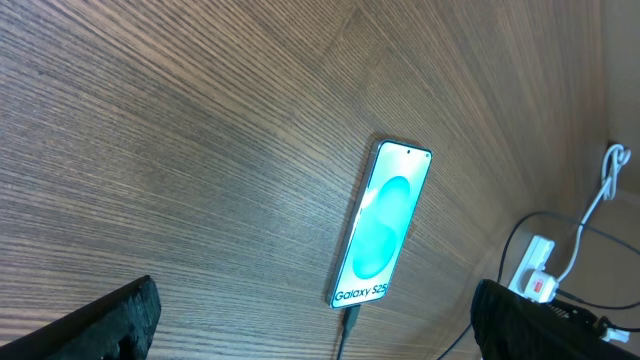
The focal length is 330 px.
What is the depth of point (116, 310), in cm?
7.5
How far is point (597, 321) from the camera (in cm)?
53.8
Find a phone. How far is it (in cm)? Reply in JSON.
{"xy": [398, 164], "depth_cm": 25.7}
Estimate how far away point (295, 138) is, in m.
0.201
